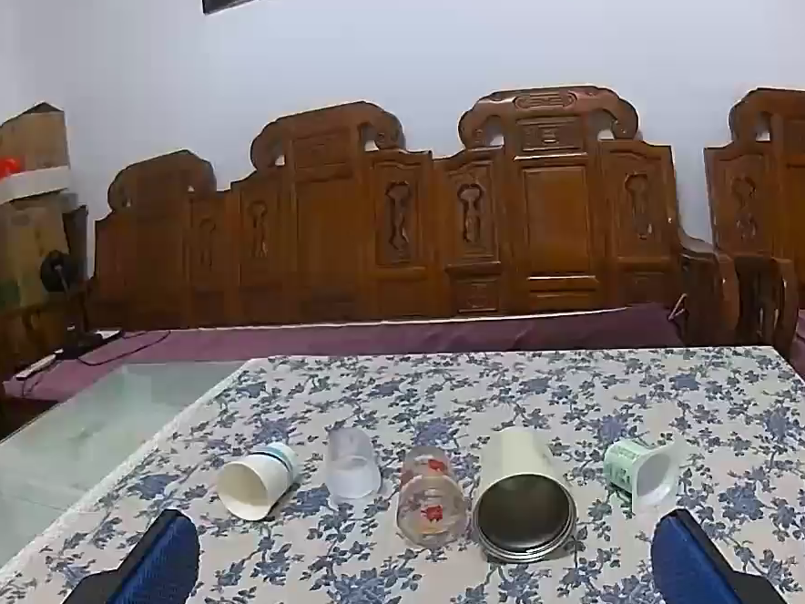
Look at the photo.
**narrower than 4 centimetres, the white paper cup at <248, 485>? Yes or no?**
No.

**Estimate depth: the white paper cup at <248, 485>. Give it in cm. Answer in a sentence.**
It's 57.1 centimetres away.

